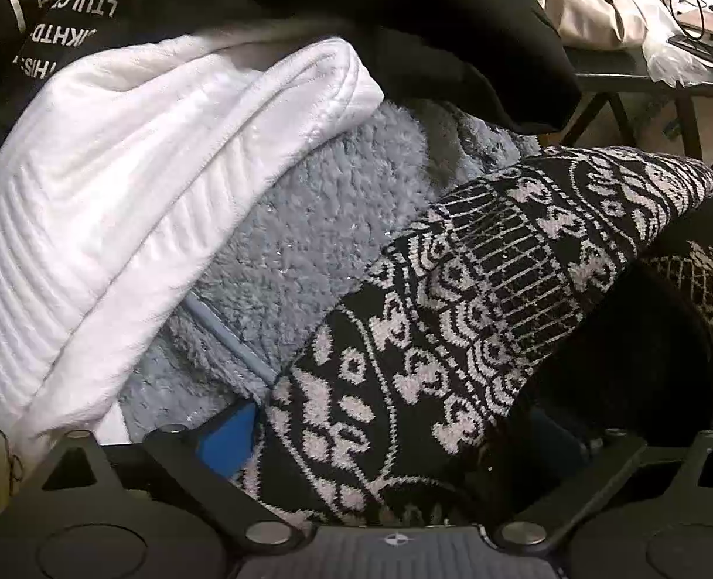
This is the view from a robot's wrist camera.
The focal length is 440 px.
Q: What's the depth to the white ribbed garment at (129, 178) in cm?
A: Measured from the camera, the white ribbed garment at (129, 178) is 10.9 cm away.
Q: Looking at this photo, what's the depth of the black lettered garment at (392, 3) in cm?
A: The image puts the black lettered garment at (392, 3) at a depth of 14.3 cm.
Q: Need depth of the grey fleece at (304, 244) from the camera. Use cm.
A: The image puts the grey fleece at (304, 244) at a depth of 14.5 cm.
